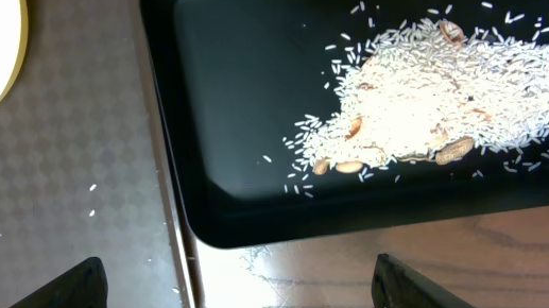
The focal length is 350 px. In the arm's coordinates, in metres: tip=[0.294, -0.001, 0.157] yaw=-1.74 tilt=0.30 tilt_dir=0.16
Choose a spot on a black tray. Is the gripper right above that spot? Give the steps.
Black tray: at (243, 24)
Going straight down, the gripper lands at: (255, 174)
Error right in the image: about -0.009 m
Error up in the image: about 0.107 m
Image right, in the arm's axes = (cos(yaw), sin(yaw)) = (cos(-1.74), sin(-1.74)) = (-0.168, -0.986)
Image up, in the arm's axes = (-sin(yaw), cos(yaw)) = (0.986, -0.168)
Move = error right * image right + error up * image up = -0.009 * (-0.168, -0.986) + 0.107 * (0.986, -0.168) = (0.107, -0.009) m
Target = tip + move = (0.294, -0.001) + (0.107, -0.009) = (0.401, -0.010) m
Distance to move = sqrt(0.107^2 + (-0.009)^2) = 0.107 m
Lined up (within 0.02 m)? 0.107 >= 0.02, so no
